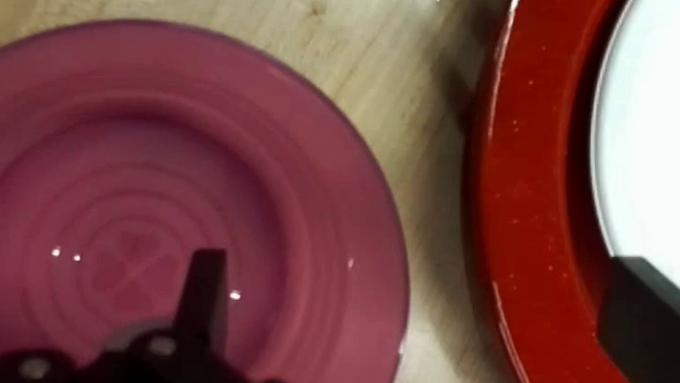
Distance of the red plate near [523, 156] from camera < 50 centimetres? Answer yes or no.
yes

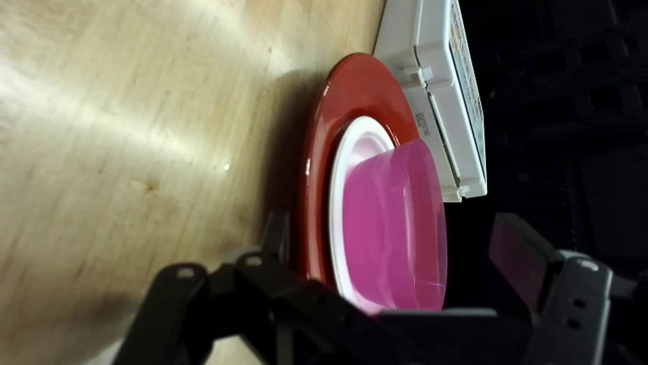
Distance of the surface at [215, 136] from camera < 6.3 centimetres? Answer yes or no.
no

